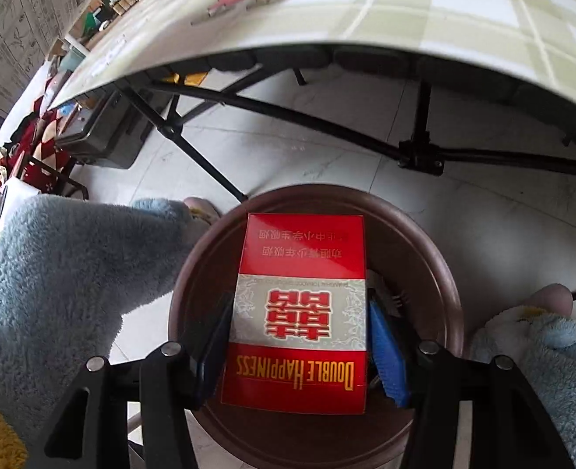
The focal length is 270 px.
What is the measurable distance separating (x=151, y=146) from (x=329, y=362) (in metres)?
1.116

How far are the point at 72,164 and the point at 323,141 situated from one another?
1756 mm

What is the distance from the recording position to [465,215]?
478 millimetres

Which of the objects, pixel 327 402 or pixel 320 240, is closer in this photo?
pixel 327 402

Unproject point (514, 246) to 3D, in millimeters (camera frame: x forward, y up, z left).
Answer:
(415, -27, -469)

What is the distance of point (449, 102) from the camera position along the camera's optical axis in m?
0.564

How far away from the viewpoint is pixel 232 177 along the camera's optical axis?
728 mm

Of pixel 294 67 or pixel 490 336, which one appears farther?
pixel 490 336

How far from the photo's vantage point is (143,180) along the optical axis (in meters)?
0.909

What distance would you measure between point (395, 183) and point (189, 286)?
48.1 cm

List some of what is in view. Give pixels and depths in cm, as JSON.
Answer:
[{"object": "brown bin", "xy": [431, 255], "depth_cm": 18.3}, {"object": "red Double Happiness cigarette pack", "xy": [299, 317], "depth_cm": 10.0}]

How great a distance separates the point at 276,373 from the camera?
0.090 metres

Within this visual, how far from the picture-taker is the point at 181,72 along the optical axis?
114 mm

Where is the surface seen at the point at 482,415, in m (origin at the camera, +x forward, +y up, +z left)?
(0.048, -0.051, -0.053)

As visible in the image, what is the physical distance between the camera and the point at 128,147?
0.938m

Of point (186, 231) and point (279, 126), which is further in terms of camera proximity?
point (279, 126)

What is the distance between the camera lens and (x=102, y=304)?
0.254 meters
